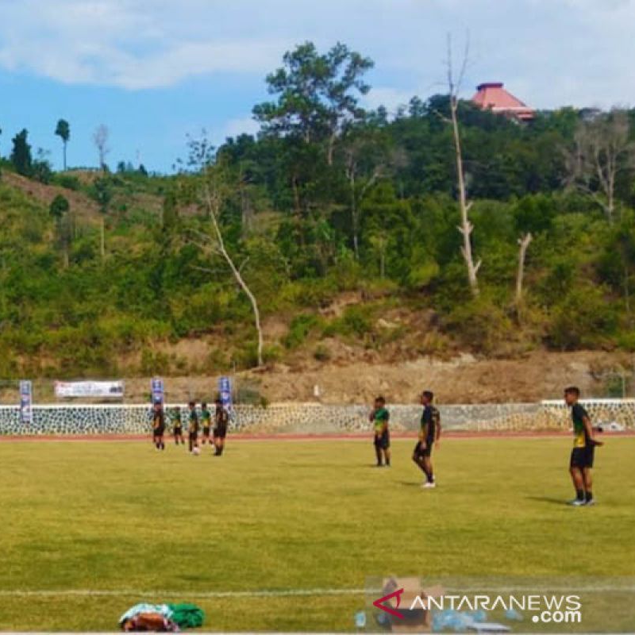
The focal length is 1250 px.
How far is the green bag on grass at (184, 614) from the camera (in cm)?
957.0
